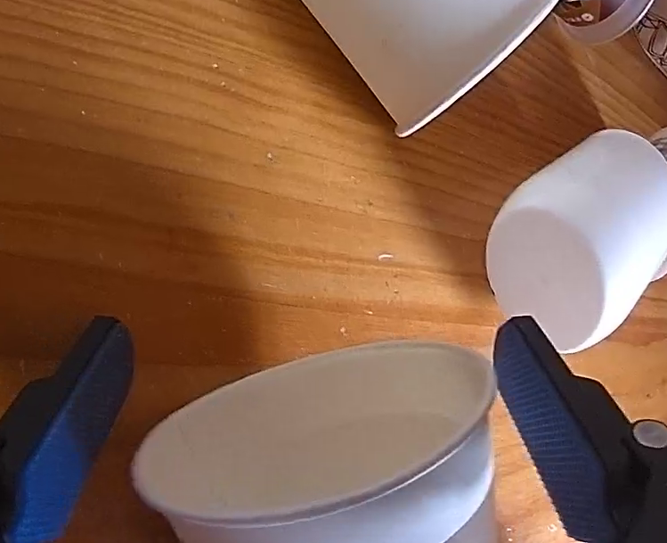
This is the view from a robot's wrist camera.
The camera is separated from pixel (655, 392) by 28.1 cm.
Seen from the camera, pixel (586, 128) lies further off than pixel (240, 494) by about 19.2 cm.
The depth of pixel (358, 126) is 17.5 cm.
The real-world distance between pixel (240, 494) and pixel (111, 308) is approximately 5.6 cm.
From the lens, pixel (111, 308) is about 12.0 cm away.
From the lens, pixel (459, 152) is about 20.4 cm away.
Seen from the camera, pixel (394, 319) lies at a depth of 17.0 cm.
